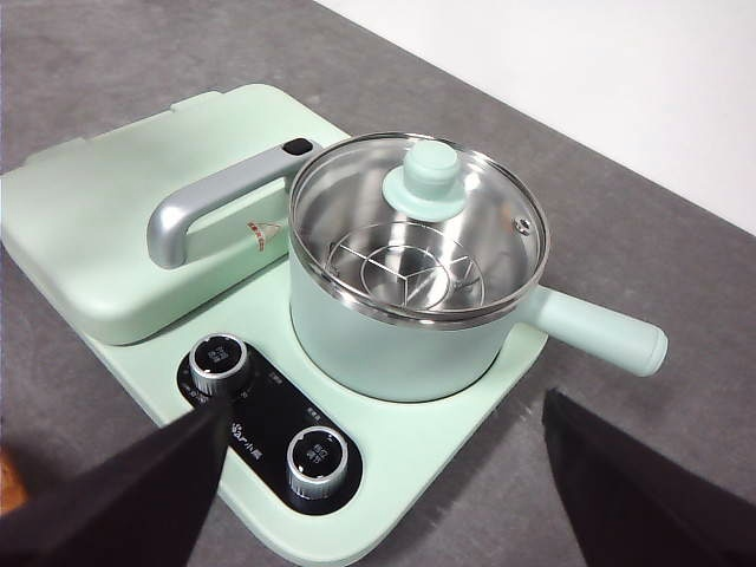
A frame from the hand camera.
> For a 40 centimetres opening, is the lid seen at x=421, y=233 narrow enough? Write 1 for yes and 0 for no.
1
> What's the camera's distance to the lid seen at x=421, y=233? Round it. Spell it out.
thirty-six centimetres
